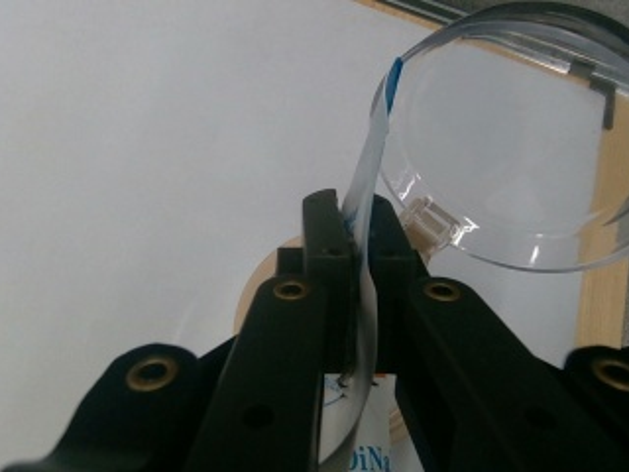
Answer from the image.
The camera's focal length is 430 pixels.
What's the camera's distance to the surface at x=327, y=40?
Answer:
~29.9 centimetres
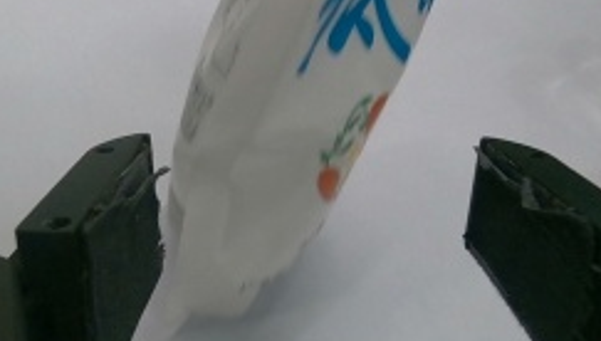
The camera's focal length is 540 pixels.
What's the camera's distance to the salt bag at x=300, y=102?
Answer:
~12.1 centimetres
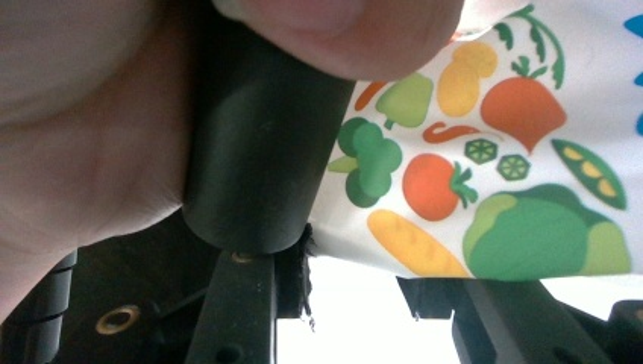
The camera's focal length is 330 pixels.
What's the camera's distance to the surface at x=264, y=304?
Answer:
~6.1 centimetres
